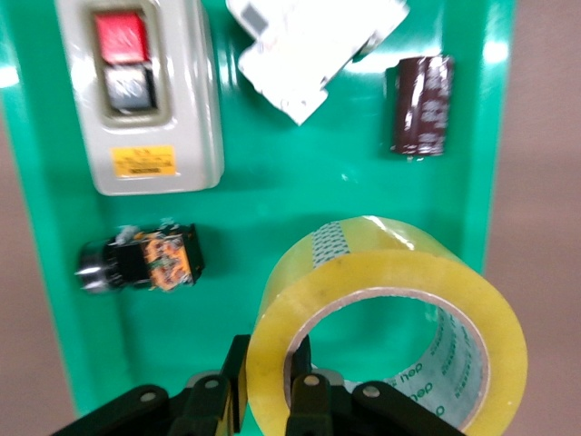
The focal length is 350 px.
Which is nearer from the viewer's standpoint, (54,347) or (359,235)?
(359,235)

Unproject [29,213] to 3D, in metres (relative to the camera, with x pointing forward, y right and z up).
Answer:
(0.202, -0.153, 0.005)

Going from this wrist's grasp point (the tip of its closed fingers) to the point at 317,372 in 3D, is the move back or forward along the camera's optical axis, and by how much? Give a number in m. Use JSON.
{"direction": "back", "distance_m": 0.032}

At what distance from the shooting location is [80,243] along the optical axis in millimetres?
219

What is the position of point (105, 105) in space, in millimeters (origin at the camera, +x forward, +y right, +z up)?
(165, -89, 55)

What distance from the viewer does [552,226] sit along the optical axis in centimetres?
23.2

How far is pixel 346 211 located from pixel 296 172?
4.1cm

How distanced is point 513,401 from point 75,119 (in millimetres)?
264

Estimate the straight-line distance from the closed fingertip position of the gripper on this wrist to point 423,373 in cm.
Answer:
7.8

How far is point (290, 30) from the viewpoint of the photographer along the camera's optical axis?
169 mm

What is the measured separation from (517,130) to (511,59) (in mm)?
42

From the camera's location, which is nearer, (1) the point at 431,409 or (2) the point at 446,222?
(1) the point at 431,409

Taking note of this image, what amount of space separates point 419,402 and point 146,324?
19.1cm

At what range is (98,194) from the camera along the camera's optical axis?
0.23 meters

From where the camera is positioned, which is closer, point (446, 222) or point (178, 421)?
point (178, 421)

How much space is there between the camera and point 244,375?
141mm

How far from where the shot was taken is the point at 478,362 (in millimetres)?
137

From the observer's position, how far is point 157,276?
0.21 m

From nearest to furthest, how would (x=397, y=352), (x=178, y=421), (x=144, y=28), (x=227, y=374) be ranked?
(x=178, y=421), (x=227, y=374), (x=144, y=28), (x=397, y=352)

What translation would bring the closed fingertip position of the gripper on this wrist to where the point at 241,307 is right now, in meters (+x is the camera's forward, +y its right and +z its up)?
(0.087, -0.027, 0.001)

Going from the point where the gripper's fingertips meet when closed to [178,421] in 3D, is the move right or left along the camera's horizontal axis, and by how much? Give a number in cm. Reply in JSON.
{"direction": "left", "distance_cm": 2.0}

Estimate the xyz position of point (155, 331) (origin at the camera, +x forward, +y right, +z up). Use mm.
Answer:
(258, -101, -81)

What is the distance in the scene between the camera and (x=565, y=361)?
26.2cm

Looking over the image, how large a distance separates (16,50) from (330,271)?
19.5cm

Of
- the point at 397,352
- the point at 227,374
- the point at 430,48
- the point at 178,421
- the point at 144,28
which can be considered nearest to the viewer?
the point at 178,421

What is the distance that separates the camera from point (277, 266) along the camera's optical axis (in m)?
0.16

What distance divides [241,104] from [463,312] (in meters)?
0.16
